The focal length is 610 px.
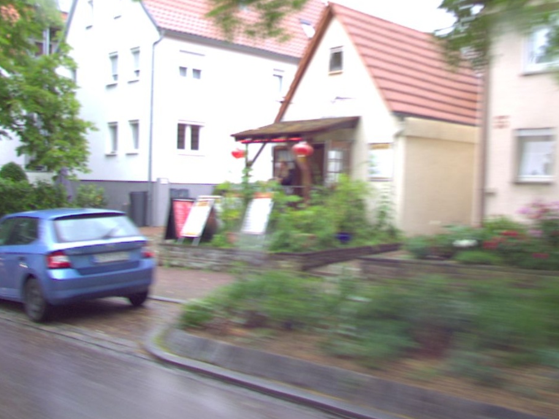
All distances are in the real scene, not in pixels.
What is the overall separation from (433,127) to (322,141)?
2.82 meters

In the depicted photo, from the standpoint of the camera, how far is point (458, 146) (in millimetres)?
15355

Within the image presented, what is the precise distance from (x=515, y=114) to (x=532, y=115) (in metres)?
0.34

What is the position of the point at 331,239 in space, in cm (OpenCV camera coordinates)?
(100, 56, 1160)

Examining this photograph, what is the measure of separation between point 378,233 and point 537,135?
3817 mm

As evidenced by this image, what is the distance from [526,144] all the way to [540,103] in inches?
35.8

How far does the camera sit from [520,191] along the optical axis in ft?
40.0

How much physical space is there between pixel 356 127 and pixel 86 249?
8353 millimetres

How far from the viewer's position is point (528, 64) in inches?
477

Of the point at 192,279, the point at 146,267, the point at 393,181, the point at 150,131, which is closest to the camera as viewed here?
the point at 146,267

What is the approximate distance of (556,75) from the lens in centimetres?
1172

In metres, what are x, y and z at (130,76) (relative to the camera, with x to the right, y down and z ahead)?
(-5.42, -4.72, 22.58)

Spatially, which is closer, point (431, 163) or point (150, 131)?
point (431, 163)

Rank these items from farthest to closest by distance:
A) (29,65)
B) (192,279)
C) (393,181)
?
(29,65)
(393,181)
(192,279)

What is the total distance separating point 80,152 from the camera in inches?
733

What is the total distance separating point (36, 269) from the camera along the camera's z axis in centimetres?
809

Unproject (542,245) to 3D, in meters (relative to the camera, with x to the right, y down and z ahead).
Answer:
(3.66, 0.48, 8.34)

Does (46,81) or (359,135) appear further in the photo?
(46,81)

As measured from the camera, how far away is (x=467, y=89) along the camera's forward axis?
56.4 ft

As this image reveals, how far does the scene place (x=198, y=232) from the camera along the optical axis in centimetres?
1324

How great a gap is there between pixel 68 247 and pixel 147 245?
1.14 meters

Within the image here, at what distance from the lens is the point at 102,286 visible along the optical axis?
8.15 meters
